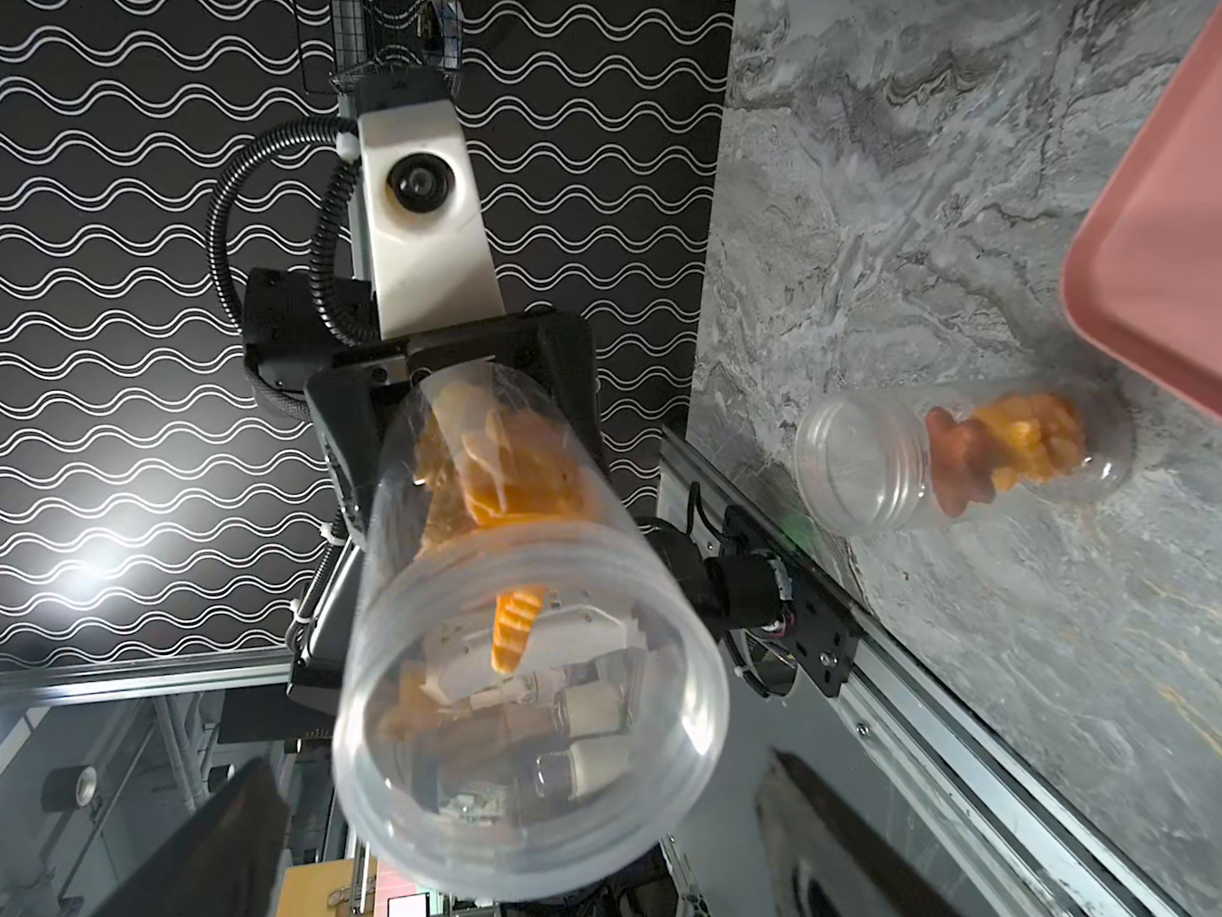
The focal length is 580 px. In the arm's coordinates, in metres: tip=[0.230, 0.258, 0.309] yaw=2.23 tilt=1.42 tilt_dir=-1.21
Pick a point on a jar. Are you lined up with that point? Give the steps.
Jar: at (907, 458)
Going straight down, the gripper lands at: (528, 793)
Error right in the image ≈ -0.134 m (as if seen from straight overhead; perspective puts the point's pixel right of the landing spot)
Error up in the image ≈ 0.026 m
Image right, in the arm's axes = (cos(yaw), sin(yaw)) = (cos(2.23), sin(2.23)) = (-0.612, 0.790)
Image up, in the arm's axes = (-sin(yaw), cos(yaw)) = (-0.790, -0.612)
Move = error right × image right + error up × image up = -0.134 × (-0.612, 0.790) + 0.026 × (-0.790, -0.612) = (0.061, -0.122) m
New position = tip + move = (0.230, 0.258) + (0.061, -0.122) = (0.291, 0.136) m
Length of the move = √(0.061² + (-0.122)²) = 0.136 m
Lined up (within 0.02 m)? 0.136 ≥ 0.02, so no
